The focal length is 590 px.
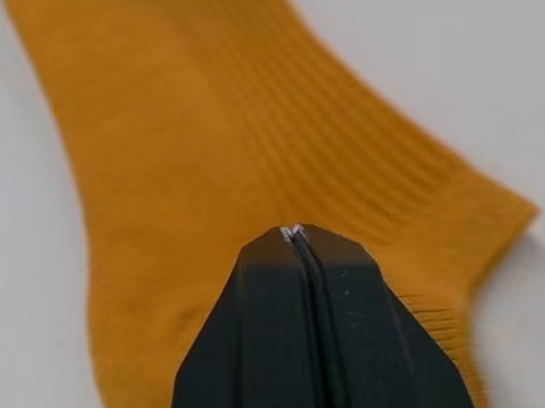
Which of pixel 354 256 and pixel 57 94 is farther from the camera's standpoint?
pixel 57 94

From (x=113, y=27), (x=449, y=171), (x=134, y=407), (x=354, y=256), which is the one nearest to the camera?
(x=354, y=256)

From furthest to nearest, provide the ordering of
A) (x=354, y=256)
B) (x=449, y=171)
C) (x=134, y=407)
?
(x=449, y=171)
(x=134, y=407)
(x=354, y=256)

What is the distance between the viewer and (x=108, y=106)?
150mm

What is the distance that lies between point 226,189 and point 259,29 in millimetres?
57

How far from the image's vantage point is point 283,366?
6.1cm

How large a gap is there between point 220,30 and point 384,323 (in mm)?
124

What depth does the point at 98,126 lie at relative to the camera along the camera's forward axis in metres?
0.147

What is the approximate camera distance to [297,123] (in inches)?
5.69

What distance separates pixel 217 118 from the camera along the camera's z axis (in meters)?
0.147

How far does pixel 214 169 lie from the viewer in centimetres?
13.8

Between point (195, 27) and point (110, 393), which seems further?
point (195, 27)

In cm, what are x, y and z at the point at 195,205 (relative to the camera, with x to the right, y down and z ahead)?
(-1.8, 0.0, 13.3)

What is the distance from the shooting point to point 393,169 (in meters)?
0.134

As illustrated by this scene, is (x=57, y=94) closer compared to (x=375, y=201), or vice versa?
(x=375, y=201)

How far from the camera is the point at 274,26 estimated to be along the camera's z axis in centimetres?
16.7

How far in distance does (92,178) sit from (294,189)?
4.9 centimetres

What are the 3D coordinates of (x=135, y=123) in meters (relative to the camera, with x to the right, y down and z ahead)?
(-0.035, -0.020, 0.147)

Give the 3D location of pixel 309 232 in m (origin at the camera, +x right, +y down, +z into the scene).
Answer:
(0.006, 0.005, 0.094)

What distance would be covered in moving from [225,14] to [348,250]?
114 mm

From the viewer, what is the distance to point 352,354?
6.3 centimetres

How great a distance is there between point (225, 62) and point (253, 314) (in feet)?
0.355

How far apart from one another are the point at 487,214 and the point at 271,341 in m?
0.079
